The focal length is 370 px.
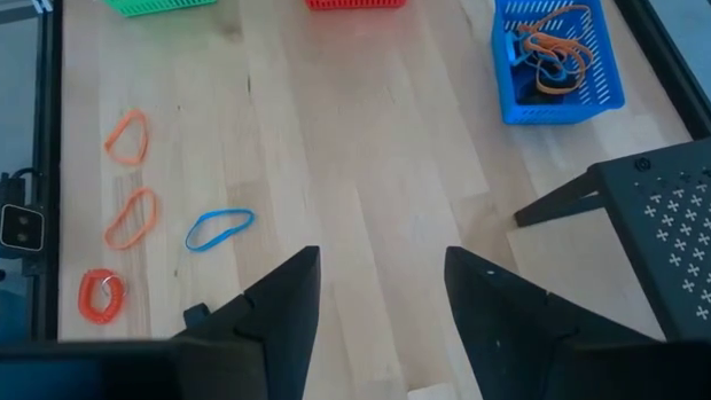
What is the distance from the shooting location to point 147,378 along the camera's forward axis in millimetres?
35

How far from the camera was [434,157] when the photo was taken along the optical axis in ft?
1.374

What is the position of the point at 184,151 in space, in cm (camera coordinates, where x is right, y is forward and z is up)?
(-19.9, 42.8, 5.6)

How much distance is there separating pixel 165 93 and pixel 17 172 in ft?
0.580

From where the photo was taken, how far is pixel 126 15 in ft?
1.571

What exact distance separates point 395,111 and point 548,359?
1.307 feet

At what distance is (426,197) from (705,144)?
0.225 meters

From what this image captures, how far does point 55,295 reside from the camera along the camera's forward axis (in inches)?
15.17

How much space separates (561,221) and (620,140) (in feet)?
0.412

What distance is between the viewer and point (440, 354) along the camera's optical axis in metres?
0.357

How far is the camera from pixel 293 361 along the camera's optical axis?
0.075 meters

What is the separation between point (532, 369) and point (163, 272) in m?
0.400

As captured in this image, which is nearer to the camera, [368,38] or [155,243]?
[155,243]

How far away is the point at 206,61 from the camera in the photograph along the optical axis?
1.524ft

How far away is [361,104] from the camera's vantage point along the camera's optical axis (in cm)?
44.1

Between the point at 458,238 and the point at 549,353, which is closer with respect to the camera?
the point at 549,353

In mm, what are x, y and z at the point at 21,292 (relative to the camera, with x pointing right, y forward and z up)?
(-348, 382, -97)

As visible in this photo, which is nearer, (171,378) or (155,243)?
(171,378)

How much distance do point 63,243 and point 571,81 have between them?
23.20 inches

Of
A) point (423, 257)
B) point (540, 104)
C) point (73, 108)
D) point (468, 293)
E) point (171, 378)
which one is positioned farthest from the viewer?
point (73, 108)

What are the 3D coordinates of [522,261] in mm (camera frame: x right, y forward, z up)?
(172, 382, -64)

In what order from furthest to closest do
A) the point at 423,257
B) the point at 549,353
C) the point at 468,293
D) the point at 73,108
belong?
1. the point at 73,108
2. the point at 423,257
3. the point at 468,293
4. the point at 549,353

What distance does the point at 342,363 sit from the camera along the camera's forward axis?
35.7cm
